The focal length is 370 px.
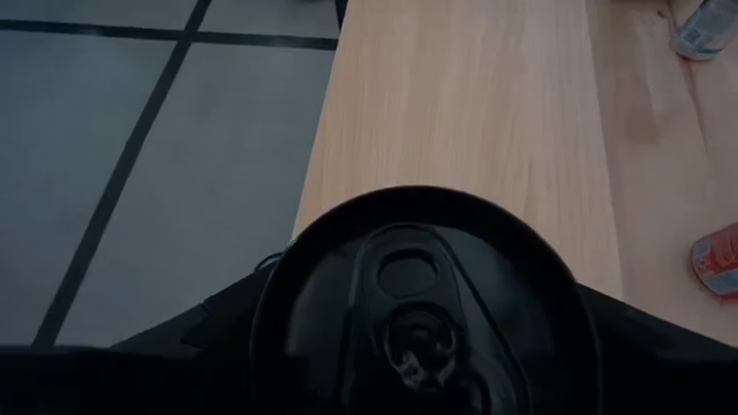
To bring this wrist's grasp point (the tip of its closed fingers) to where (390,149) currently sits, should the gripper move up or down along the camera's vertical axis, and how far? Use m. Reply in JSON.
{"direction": "up", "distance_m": 0.061}

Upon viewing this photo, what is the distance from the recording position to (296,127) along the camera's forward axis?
4.844 ft

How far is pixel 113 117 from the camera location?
157.6 centimetres

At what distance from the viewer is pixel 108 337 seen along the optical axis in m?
1.189

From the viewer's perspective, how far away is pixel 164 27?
1.806 metres

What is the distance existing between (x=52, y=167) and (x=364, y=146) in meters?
1.771

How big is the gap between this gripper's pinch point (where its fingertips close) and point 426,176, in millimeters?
144

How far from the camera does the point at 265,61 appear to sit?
165.2 cm

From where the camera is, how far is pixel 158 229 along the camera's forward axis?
1334mm

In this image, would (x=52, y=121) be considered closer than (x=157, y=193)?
No

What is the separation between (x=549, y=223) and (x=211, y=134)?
4.954 feet

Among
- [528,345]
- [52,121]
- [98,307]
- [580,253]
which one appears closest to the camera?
[528,345]

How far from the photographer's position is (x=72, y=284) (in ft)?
4.178

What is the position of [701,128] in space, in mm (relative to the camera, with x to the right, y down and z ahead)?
(371, -93, 415)

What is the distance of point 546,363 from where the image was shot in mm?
77

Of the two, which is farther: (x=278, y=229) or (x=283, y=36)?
(x=283, y=36)

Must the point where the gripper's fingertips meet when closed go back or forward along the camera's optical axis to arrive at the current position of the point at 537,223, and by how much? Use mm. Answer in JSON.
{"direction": "forward", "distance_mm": 118}

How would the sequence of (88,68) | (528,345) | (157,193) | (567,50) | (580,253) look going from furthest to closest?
(88,68)
(157,193)
(567,50)
(580,253)
(528,345)

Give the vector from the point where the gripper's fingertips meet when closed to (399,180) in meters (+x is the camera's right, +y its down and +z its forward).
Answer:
(0.008, -0.039, 0.136)

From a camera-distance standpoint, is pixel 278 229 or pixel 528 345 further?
pixel 278 229

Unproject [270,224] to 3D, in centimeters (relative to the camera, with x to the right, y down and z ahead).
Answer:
(-35.4, 4.5, 130.8)

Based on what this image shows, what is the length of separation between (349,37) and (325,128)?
9.0cm

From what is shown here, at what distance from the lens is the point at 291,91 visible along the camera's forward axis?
1562 millimetres

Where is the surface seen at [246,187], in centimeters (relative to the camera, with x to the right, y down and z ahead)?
(-46.3, -8.9, 137.8)

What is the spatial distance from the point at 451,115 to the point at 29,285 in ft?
5.373

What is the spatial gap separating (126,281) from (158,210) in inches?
10.68

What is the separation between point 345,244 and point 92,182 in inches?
68.22
